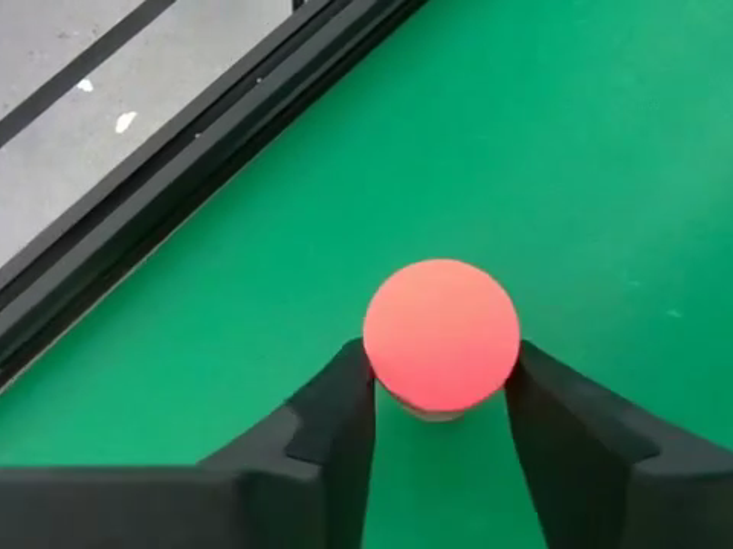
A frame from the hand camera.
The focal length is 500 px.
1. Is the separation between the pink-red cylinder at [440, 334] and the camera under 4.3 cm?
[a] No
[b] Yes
[a]
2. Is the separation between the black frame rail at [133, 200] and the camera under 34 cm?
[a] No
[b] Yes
[b]
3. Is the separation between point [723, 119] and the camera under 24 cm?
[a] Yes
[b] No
[a]
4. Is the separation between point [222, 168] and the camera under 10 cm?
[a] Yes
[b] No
[b]
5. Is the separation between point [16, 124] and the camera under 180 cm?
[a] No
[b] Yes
[b]
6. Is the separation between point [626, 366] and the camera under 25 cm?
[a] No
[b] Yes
[b]
